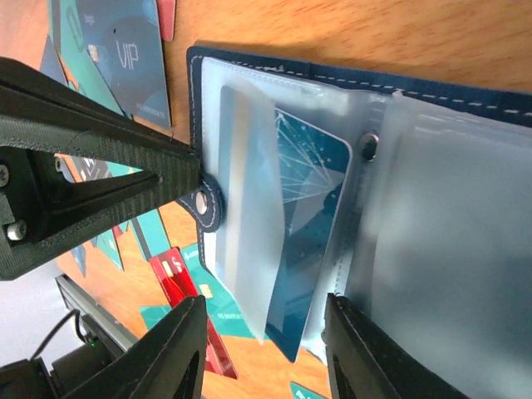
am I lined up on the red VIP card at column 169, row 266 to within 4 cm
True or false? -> False
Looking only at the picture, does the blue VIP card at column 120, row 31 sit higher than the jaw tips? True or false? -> True
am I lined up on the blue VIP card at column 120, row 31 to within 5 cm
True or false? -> False
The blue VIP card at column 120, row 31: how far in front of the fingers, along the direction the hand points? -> 99 mm
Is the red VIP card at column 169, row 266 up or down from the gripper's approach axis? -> Down
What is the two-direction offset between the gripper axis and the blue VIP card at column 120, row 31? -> 69 mm left; 76 mm up
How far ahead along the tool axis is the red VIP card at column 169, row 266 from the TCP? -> 95 mm
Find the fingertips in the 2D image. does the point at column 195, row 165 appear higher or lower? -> Higher
